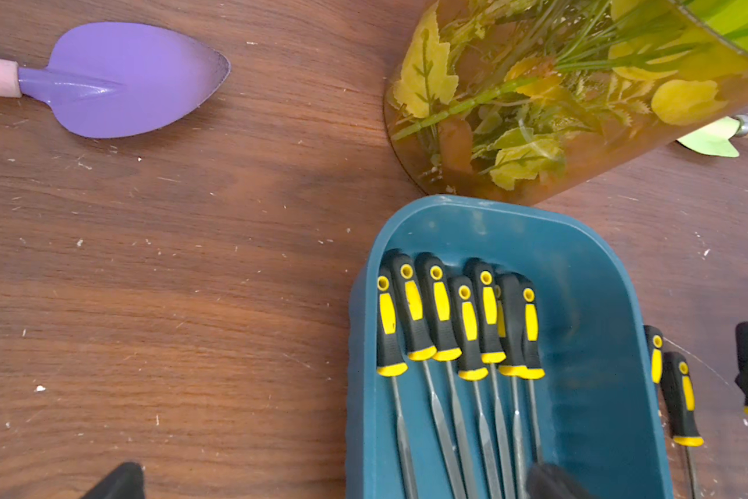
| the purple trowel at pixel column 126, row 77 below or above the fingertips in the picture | above |
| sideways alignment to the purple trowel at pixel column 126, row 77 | 125 mm to the left |
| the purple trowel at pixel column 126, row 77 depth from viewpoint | 241 mm |
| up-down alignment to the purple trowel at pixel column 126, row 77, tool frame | 66 mm up |
